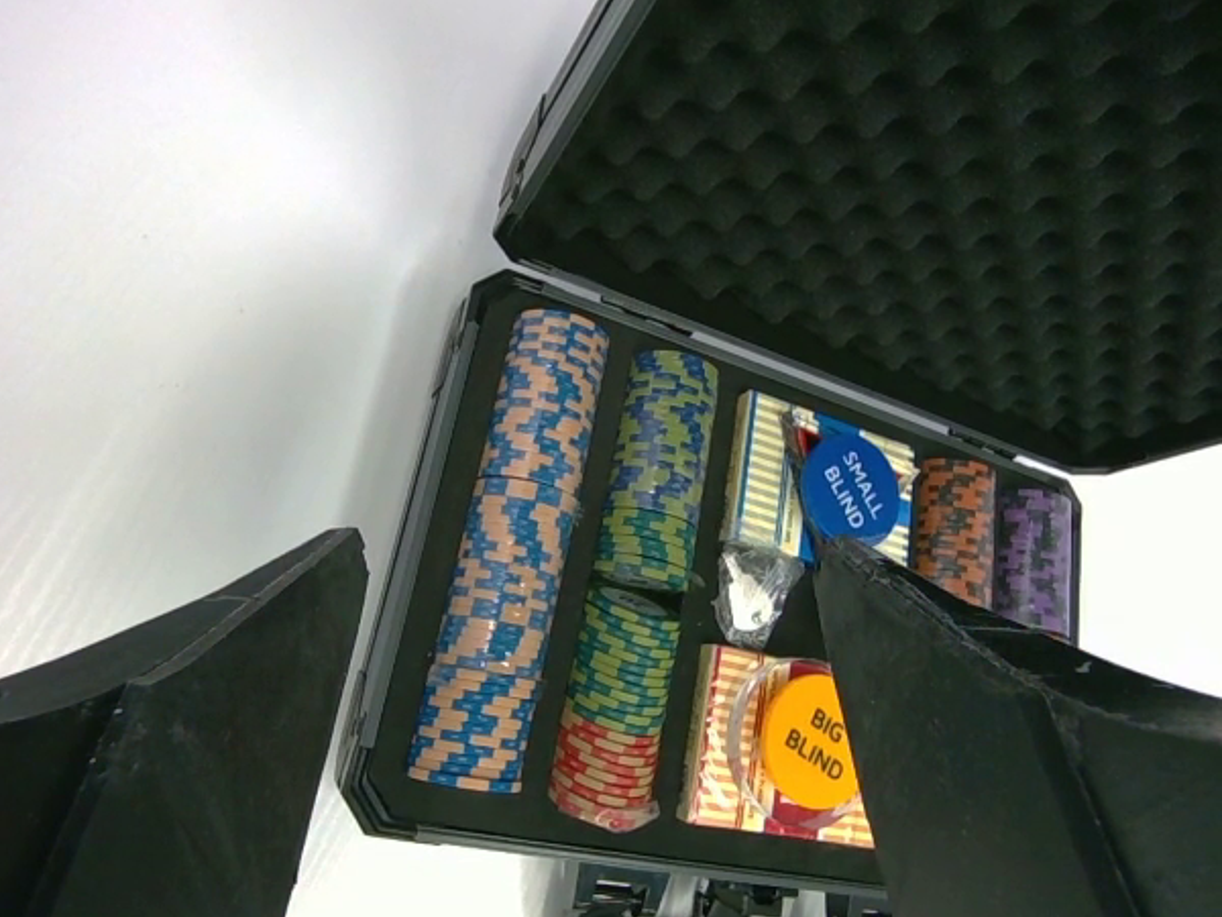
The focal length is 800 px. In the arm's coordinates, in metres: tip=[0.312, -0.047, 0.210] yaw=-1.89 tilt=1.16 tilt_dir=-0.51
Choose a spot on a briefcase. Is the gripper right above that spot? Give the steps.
Briefcase: pixel (424, 577)
Where the gripper would land: (420, 601)
Offset right in the picture ≈ 0.001 m
Offset up in the picture ≈ 0.009 m
Picture right, in the arm's axes = (cos(yaw), sin(yaw)) = (cos(-1.89), sin(-1.89)) = (-0.314, -0.949)
Picture up, in the arm's axes = (-sin(yaw), cos(yaw)) = (0.949, -0.314)
Move = offset right × picture right + offset up × picture up = 0.001 × (-0.314, -0.949) + 0.009 × (0.949, -0.314) = (0.008, -0.004) m
New position = tip + move = (0.312, -0.047) + (0.008, -0.004) = (0.320, -0.051) m
Length of the move = √(0.008² + (-0.004)²) = 0.009 m
Lined up (within 0.02 m)? 0.009 < 0.02, so yes
